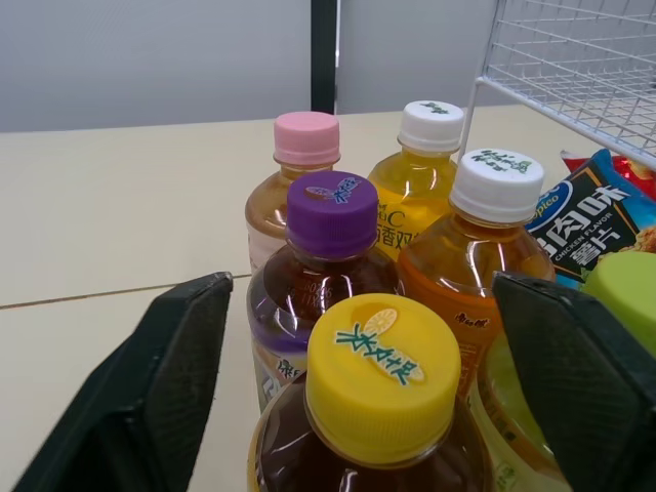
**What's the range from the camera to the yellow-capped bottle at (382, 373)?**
Roughly 2.8 in

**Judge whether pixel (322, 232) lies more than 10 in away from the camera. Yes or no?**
No

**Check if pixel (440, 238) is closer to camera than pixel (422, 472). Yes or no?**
No

